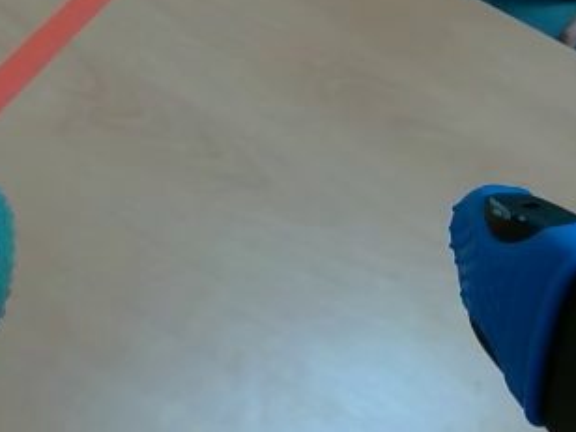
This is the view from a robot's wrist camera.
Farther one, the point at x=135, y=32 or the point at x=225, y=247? the point at x=135, y=32
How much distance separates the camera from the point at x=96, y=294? 0.372 m
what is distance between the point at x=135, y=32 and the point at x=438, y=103 0.218 m
